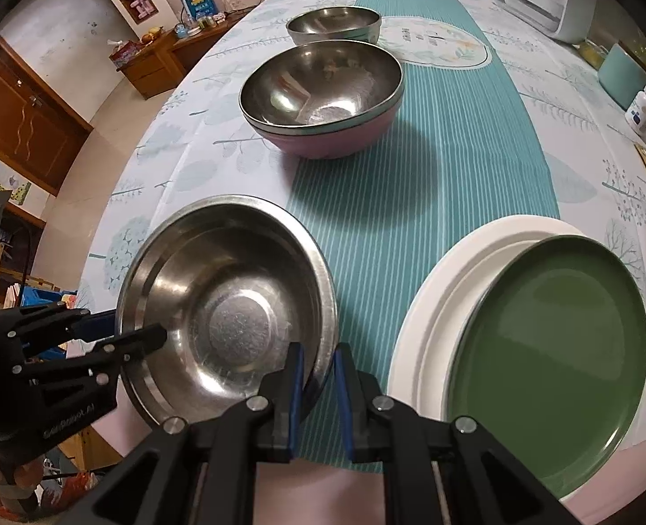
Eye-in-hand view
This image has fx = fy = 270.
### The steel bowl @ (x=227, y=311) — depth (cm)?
About 17.5 cm.

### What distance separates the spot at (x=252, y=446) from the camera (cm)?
About 6.0 cm.

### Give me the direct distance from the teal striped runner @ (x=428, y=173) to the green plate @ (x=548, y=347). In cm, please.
About 15.4 cm.

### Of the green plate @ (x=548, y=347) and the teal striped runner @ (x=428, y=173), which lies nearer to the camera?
The green plate.

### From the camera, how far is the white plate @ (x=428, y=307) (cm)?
About 14.7 cm.

